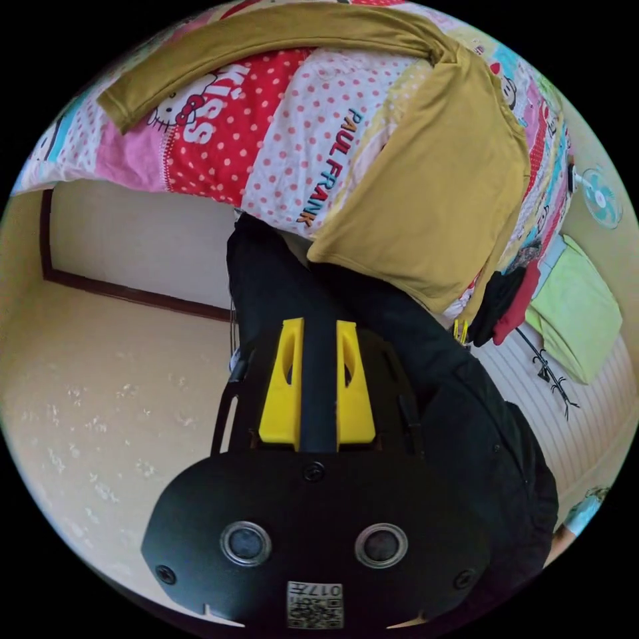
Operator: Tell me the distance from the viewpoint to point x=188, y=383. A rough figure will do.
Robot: 0.54 metres
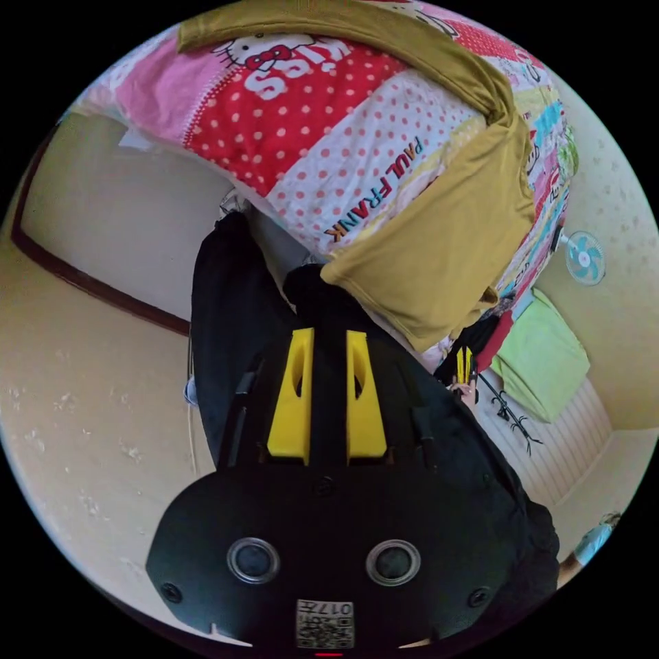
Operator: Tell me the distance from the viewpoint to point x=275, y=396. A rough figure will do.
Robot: 0.08 metres
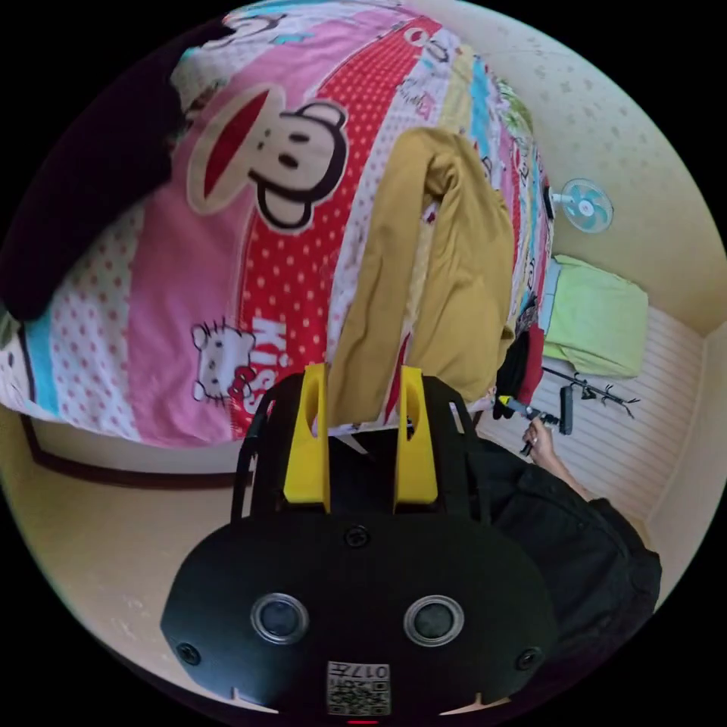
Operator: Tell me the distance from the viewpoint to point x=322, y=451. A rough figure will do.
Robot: 0.07 metres
